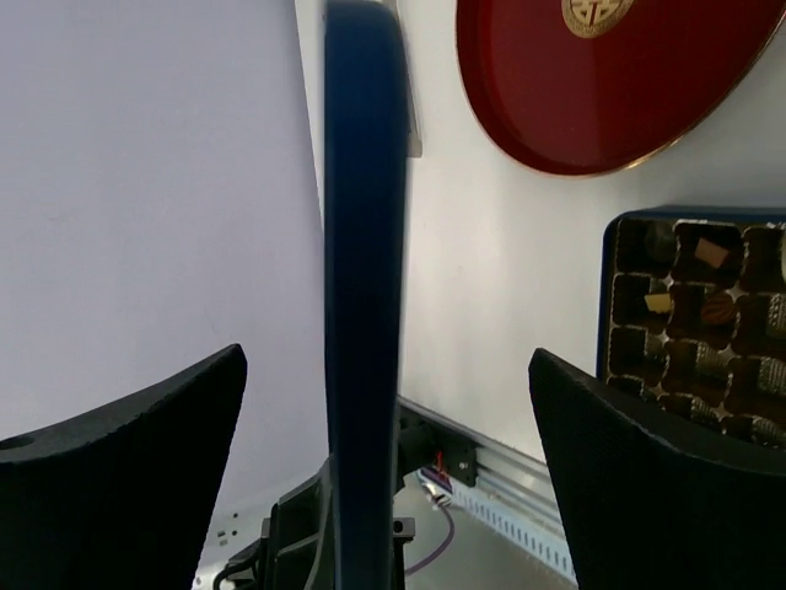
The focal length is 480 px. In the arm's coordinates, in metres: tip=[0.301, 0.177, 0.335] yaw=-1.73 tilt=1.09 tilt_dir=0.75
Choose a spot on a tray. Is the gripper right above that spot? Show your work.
Tray: pixel (705, 359)
Going straight down, the gripper lands at: (770, 253)
Gap right in the image ≈ -0.023 m
Gap up in the image ≈ -0.082 m
Image right, in the arm's axes = (cos(yaw), sin(yaw)) = (cos(-1.73), sin(-1.73)) = (-0.159, -0.987)
Image up, in the arm's axes = (-sin(yaw), cos(yaw)) = (0.987, -0.159)
Move = gap right × image right + gap up × image up = -0.023 × (-0.159, -0.987) + (-0.082) × (0.987, -0.159) = (-0.077, 0.036) m
Target = tip + move = (0.301, 0.177) + (-0.077, 0.036) = (0.224, 0.213) m
Length of the move = √((-0.077)² + 0.036²) = 0.085 m
Lined up (within 0.02 m)? 0.085 ≥ 0.02, so no
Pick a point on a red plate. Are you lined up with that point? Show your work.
Red plate: pixel (582, 86)
Going straight down, the gripper lands at: (770, 253)
Gap right in the image ≈ -0.170 m
Gap up in the image ≈ 0.114 m
Image right, in the arm's axes = (cos(yaw), sin(yaw)) = (cos(-1.73), sin(-1.73)) = (-0.159, -0.987)
Image up, in the arm's axes = (-sin(yaw), cos(yaw)) = (0.987, -0.159)
Move = gap right × image right + gap up × image up = -0.170 × (-0.159, -0.987) + 0.114 × (0.987, -0.159) = (0.140, 0.150) m
Target = tip + move = (0.301, 0.177) + (0.140, 0.150) = (0.441, 0.327) m
Length of the move = √(0.140² + 0.150²) = 0.205 m
Lined up (within 0.02 m)? 0.205 ≥ 0.02, so no
